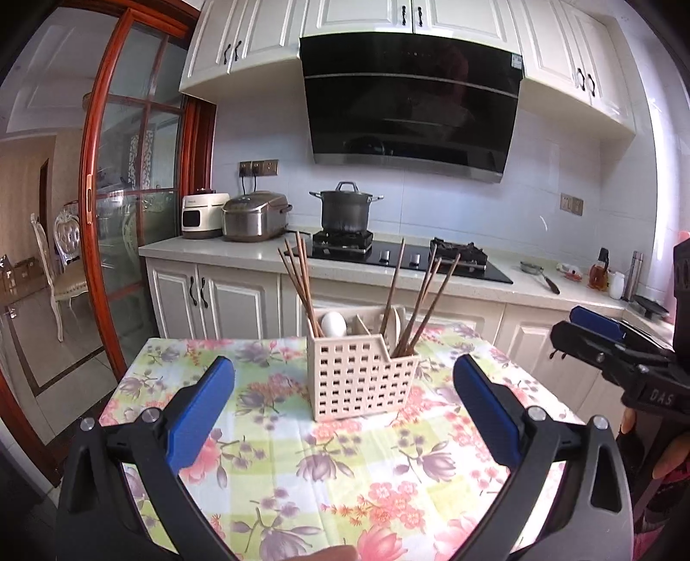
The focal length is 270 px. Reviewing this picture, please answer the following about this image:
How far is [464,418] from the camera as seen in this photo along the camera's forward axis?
35.4 cm

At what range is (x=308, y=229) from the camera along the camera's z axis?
134.9 cm

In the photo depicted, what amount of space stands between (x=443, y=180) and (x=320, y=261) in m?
0.775

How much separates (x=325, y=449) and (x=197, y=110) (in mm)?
1827

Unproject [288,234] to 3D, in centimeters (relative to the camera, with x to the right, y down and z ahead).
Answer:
(-27.4, -24.9, 128.9)

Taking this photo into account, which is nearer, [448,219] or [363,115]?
[363,115]

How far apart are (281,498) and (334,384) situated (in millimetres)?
164

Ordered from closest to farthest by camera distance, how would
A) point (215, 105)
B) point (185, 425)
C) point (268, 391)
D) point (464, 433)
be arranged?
1. point (185, 425)
2. point (464, 433)
3. point (268, 391)
4. point (215, 105)

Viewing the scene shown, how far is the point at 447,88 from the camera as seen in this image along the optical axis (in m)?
0.787

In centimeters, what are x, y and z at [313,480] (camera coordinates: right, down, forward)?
(-3.6, 23.2, 25.2)

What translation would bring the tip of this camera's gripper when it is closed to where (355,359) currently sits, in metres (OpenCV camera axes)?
(0.014, 0.057, 0.187)

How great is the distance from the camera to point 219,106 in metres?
1.272

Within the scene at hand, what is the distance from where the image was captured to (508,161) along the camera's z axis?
105.2 cm

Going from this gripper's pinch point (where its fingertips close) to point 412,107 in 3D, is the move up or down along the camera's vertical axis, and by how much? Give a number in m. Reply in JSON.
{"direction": "up", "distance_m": 0.760}

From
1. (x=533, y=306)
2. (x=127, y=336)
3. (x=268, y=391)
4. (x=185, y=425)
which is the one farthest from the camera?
(x=127, y=336)

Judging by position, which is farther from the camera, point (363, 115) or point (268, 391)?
point (363, 115)

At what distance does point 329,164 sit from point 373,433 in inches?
49.19

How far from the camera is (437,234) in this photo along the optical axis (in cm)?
125.9

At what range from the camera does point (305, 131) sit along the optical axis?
4.048ft

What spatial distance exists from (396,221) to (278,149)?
2.462 feet

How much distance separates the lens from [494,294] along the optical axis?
2.306 feet

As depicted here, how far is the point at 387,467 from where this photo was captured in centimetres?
27.4

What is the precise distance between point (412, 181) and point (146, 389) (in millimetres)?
1293

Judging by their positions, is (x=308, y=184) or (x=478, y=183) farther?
(x=308, y=184)

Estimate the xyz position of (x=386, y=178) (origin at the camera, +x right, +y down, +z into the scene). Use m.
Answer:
(0.210, -0.520, 1.226)

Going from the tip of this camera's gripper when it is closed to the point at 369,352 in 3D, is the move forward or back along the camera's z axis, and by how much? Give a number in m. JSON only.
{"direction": "forward", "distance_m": 0.187}

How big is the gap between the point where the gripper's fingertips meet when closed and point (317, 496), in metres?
0.230
